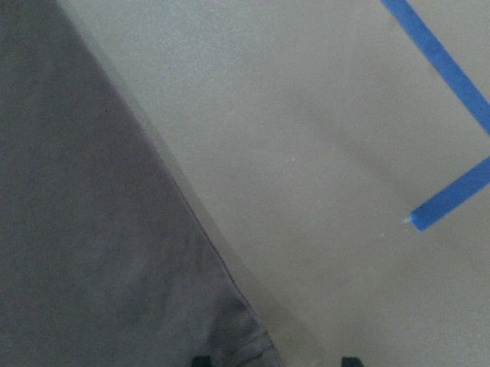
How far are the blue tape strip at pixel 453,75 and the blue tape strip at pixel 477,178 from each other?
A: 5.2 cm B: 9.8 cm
A
